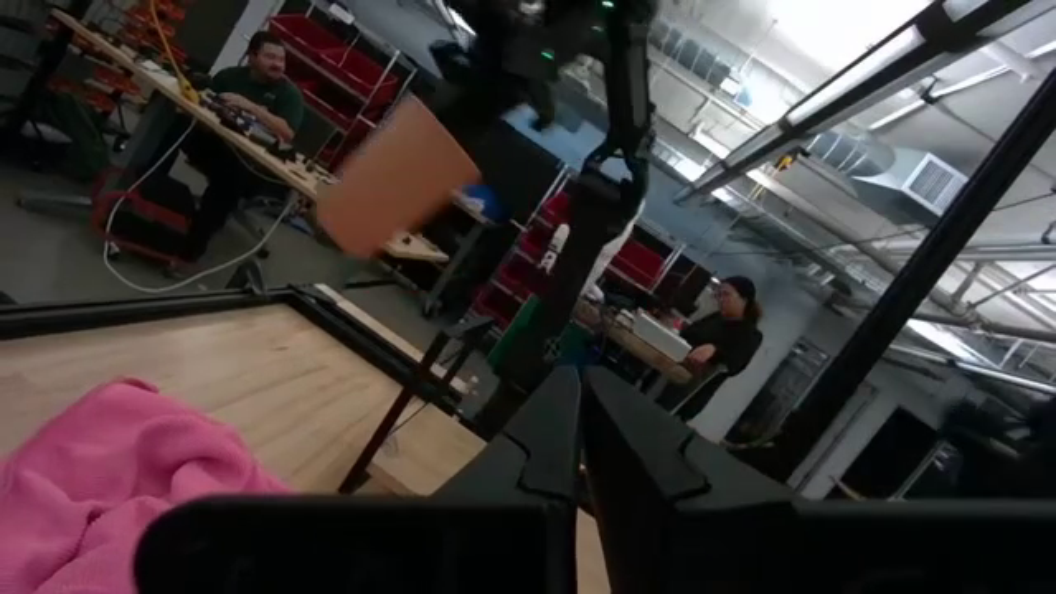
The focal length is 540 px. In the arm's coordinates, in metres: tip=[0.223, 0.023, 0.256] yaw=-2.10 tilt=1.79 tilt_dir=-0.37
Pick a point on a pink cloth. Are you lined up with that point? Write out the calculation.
Pink cloth: pixel (129, 454)
Going straight down, the gripper lands: below the image
Offset right in the image ≈ -0.169 m
Offset up in the image ≈ 0.233 m
Image right, in the arm's axes = (cos(yaw), sin(yaw)) = (cos(-2.10), sin(-2.10)) = (-0.505, -0.863)
Image up, in the arm's axes = (-sin(yaw), cos(yaw)) = (0.863, -0.505)
Move = offset right · image right + offset up · image up = -0.169 · (-0.505, -0.863) + 0.233 · (0.863, -0.505) = (0.286, 0.028) m
Target = tip + move = (0.223, 0.023) + (0.286, 0.028) = (0.509, 0.051) m
Length of the move = √(0.286² + 0.028²) = 0.287 m
Lined up (within 0.02 m)? 0.287 ≥ 0.02, so no
